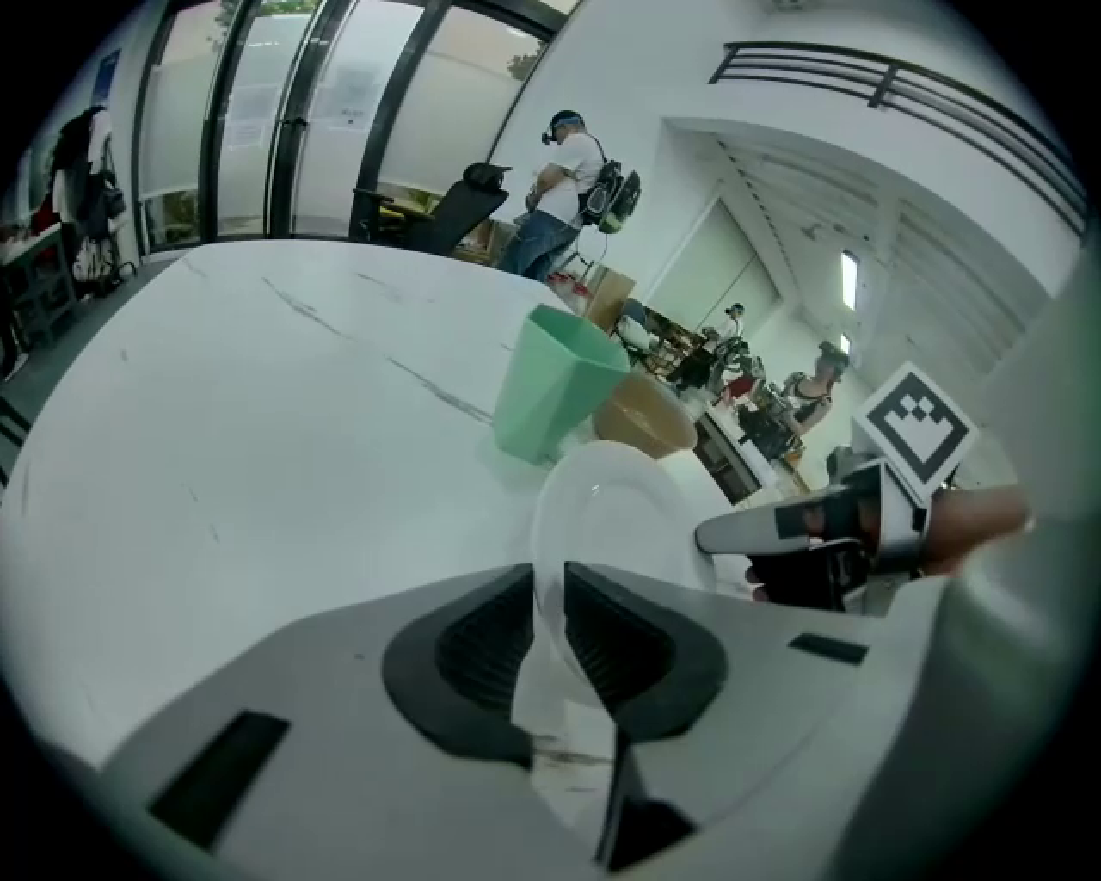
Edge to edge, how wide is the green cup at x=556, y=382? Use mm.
58
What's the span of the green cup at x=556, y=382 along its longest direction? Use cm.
10.6
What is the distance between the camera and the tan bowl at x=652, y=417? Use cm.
28.2
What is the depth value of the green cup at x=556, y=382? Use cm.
13.2
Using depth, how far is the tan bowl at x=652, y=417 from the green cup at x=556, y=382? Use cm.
18.9
